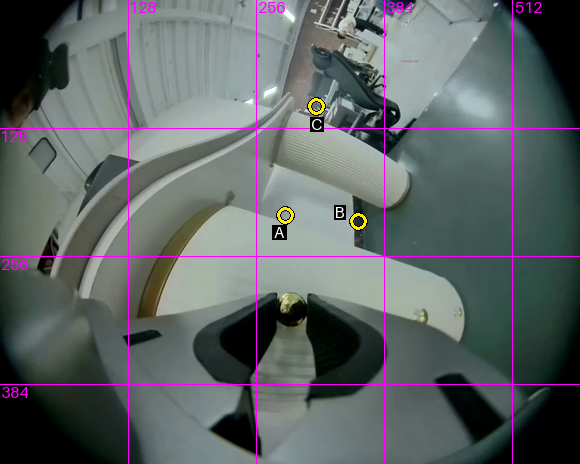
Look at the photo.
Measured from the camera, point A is 805 mm away.
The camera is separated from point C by 2718 mm.
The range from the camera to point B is 943 mm.
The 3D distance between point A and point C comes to 3578 mm.
